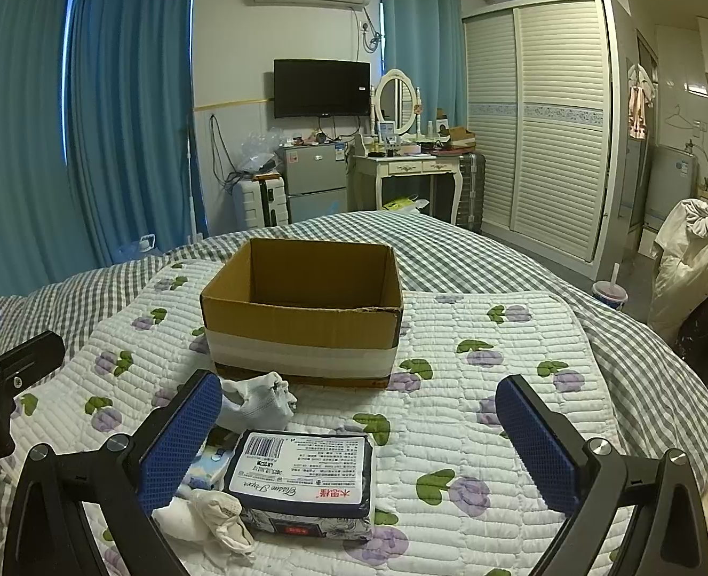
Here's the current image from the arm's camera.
distance from camera to pixel (513,392): 9 cm
depth at pixel (344,52): 200 cm
spatial distance pixel (422,480) to pixel (513,392): 21 cm
depth reading for pixel (422,480): 25 cm
pixel (267,391) → pixel (118,219) length: 227 cm
pixel (118,219) behind pixel (504,354) (depth): 142 cm
pixel (267,391) vs pixel (606,316) farther: pixel (606,316)
spatial distance pixel (504,354) to pixel (344,52): 245 cm
